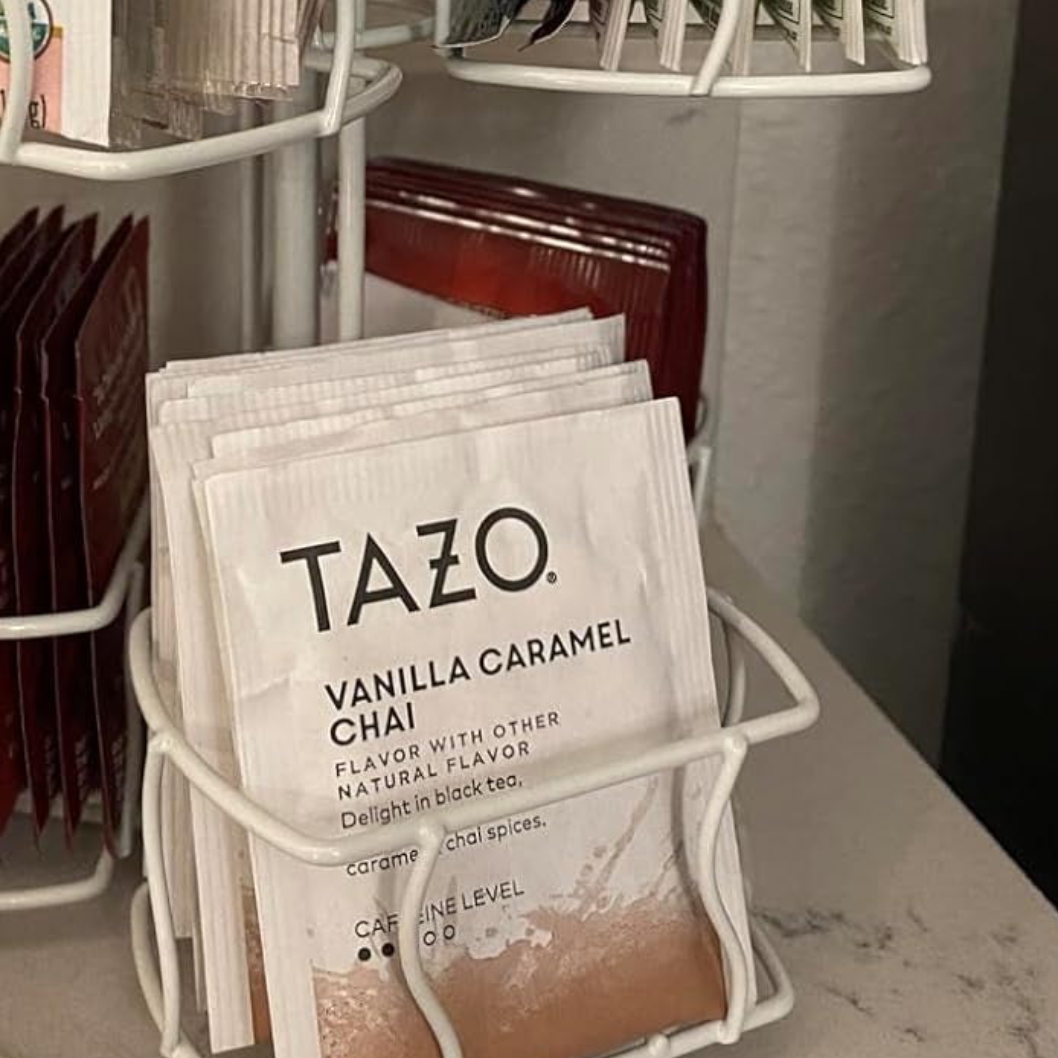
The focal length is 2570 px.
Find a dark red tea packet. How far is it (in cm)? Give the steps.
Location: (113, 477)
Edge pixels: (109, 848), (128, 223)
Size in pixels = √((128 − 109)² + (848 − 223)²) = 625 px
Real size ≈ 7.7 cm
Depth = focal length × real size ÷ size in pixels = 2570 × 7.7 ÷ 625 = 31.7 cm
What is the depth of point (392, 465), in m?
0.27
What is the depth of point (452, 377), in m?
0.29
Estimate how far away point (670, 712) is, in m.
0.28
